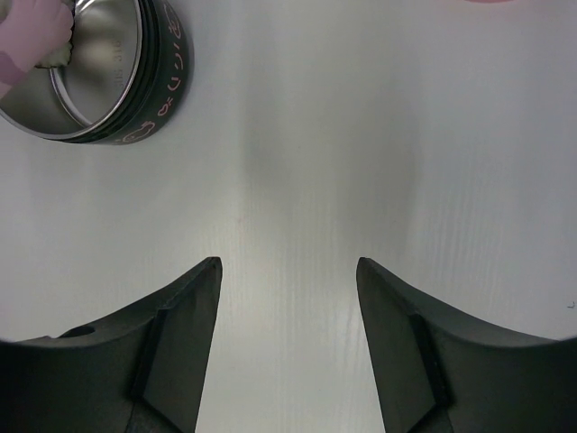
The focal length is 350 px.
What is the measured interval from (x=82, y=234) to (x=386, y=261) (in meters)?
0.244

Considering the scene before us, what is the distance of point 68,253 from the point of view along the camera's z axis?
0.295 meters

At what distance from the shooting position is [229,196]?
0.263 m

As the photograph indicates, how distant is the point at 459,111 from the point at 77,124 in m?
0.278

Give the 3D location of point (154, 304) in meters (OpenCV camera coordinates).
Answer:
(-0.036, 0.022, 0.093)

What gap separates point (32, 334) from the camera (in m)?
0.313

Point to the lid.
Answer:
(491, 2)

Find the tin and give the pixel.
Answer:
(135, 98)

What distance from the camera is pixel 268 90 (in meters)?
0.248

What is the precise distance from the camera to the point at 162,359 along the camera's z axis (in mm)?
83

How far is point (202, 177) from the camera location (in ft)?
0.869

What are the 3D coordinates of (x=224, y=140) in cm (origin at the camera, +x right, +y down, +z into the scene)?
(-4.9, -5.9, 25.8)

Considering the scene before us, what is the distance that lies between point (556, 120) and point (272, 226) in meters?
0.197

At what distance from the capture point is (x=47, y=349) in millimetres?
45

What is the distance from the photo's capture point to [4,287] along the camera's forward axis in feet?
1.021

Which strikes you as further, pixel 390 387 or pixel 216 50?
pixel 216 50

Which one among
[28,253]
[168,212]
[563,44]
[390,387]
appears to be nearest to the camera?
[390,387]

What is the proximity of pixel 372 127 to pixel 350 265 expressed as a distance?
97 mm

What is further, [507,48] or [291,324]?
[291,324]
